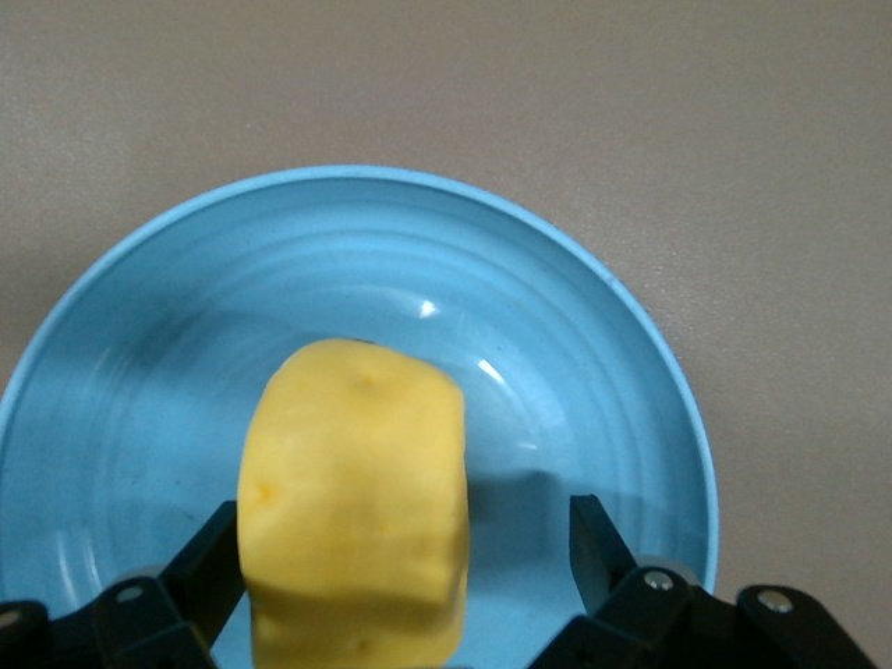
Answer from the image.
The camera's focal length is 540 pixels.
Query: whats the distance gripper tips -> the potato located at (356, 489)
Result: roughly 56 millimetres
